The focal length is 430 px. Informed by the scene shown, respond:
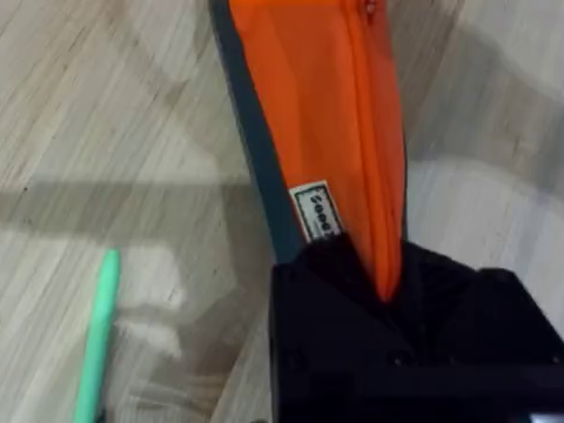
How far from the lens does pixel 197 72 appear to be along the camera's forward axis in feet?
0.788

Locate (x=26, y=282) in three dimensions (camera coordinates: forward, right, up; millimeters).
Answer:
(206, -126, -35)

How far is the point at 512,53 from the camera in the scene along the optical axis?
306mm

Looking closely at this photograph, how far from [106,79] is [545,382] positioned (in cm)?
22.7

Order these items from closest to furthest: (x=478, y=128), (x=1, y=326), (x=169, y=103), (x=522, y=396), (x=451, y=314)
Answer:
1. (x=522, y=396)
2. (x=451, y=314)
3. (x=1, y=326)
4. (x=169, y=103)
5. (x=478, y=128)

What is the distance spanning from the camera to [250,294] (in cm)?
23.8

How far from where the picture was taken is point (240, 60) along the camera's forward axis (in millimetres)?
235

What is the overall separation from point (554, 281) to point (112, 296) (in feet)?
0.933

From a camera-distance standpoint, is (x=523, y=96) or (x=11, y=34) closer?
(x=11, y=34)

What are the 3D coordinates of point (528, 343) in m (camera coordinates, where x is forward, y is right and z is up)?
(0.122, 0.069, -0.037)

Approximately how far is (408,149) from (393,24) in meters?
0.082

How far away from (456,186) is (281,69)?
15.0 cm

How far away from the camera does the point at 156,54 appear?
0.235 m

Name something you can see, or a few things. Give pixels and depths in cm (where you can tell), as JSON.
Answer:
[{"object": "bag", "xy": [327, 129]}, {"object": "green pen", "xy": [94, 344], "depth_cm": 20.9}]

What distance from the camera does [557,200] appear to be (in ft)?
1.004

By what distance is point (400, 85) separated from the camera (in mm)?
277

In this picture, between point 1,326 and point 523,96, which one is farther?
point 523,96

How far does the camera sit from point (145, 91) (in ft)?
0.758
